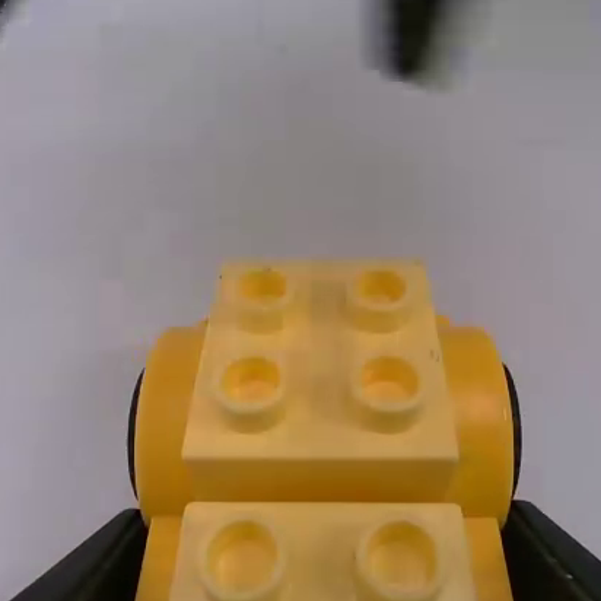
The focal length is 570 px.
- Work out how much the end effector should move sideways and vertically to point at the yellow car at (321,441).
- 0.0cm left, 3.1cm up
